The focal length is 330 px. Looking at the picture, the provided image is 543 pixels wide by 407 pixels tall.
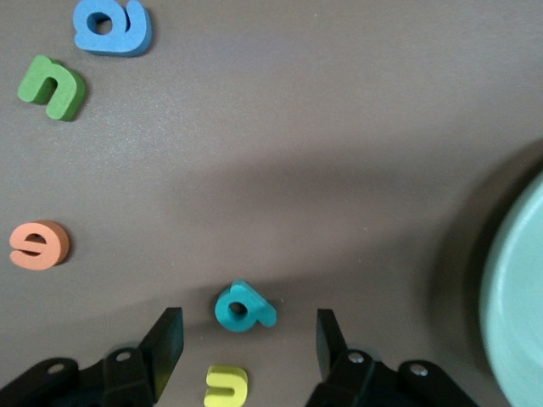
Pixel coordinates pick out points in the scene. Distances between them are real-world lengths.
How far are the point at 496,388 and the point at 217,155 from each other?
0.221 m

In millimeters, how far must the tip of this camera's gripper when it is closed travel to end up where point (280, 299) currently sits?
29

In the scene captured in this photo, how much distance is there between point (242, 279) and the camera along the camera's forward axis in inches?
7.30

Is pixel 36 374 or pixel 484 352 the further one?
pixel 484 352

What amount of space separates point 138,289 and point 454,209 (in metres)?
0.183

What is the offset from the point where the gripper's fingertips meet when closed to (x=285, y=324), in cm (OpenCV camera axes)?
(1.8, 1.0, 2.7)

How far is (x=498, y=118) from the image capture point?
0.177 m

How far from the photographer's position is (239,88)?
6.66 inches

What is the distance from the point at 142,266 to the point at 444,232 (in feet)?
0.558

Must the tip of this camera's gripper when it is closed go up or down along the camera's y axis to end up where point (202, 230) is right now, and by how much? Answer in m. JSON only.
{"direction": "up", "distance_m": 0.046}

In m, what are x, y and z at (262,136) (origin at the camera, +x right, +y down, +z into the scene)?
(-0.006, -0.036, 0.173)

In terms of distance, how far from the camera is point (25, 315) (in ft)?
0.598

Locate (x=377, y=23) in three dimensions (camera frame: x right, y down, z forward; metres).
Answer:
(0.053, -0.093, 0.167)

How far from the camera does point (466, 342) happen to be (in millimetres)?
196

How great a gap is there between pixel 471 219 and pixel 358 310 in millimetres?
83

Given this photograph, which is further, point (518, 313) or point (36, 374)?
point (518, 313)

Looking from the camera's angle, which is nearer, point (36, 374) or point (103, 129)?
point (36, 374)

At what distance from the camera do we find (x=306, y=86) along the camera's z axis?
6.72 inches

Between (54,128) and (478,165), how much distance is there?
227 millimetres

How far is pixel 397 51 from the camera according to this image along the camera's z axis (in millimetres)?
170

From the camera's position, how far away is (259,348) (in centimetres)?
19.3

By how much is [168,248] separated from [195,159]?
0.051m

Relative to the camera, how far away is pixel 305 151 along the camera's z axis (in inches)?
6.92

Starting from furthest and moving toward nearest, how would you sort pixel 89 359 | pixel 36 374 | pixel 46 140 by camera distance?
1. pixel 89 359
2. pixel 46 140
3. pixel 36 374

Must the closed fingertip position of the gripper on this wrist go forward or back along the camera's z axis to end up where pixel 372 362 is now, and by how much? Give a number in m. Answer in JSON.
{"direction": "back", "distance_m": 0.053}

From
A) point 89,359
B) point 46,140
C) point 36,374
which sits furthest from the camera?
point 89,359

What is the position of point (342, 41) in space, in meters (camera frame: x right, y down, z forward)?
(0.035, -0.084, 0.168)
